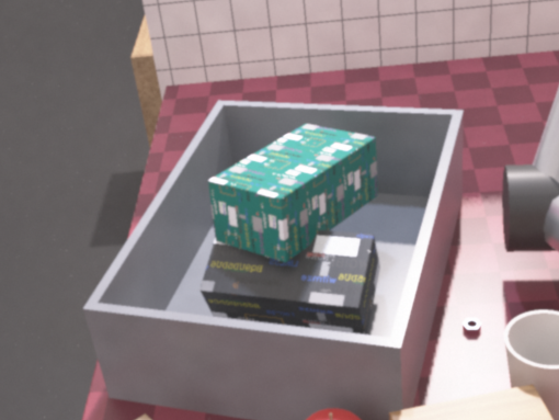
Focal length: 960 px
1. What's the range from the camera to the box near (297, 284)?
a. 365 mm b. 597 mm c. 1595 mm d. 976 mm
d
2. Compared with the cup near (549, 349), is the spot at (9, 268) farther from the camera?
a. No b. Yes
b
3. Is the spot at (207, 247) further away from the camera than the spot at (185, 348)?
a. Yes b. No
a
